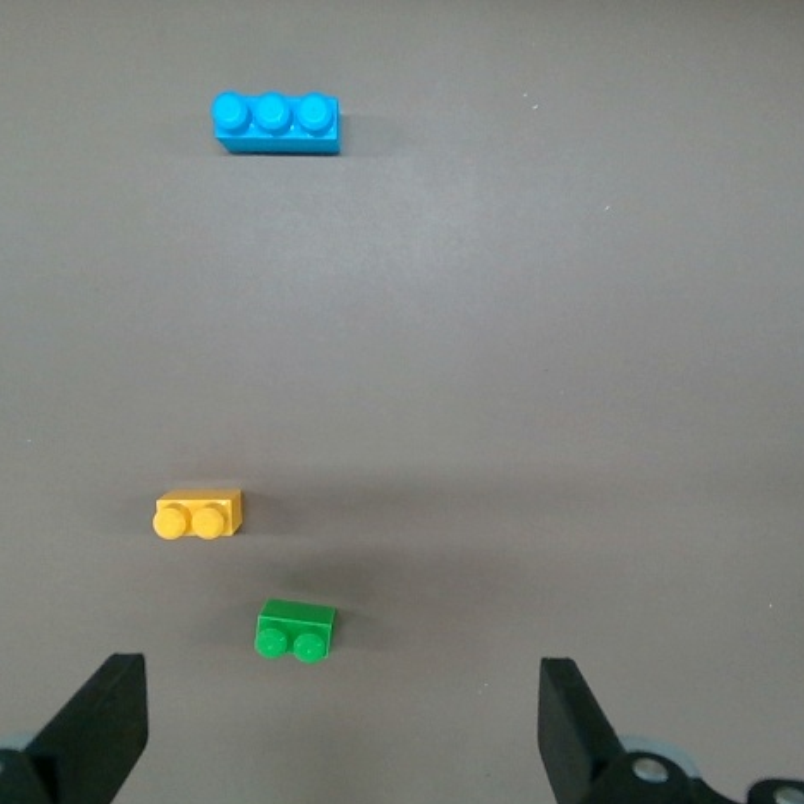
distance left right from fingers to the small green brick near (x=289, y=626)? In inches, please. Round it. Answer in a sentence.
The arm's lateral step to align the jaws with the small green brick near (x=289, y=626) is 3 in to the left.
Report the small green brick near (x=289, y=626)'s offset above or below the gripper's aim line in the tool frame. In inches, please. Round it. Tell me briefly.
Move 6 in down.
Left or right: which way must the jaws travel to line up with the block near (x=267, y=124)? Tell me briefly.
The block near (x=267, y=124) is positioned to the gripper's left.
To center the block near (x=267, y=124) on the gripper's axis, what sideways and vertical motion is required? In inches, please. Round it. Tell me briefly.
Shift 3 in to the left and 10 in up.
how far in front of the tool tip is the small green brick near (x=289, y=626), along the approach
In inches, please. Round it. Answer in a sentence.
Ignoring sideways offset, the small green brick near (x=289, y=626) is ahead of the fingertips along the gripper's axis by 15 in.
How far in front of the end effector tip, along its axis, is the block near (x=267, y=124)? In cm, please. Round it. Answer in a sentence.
The remaining forward travel before the fingers are even with the block near (x=267, y=124) is 35 cm.
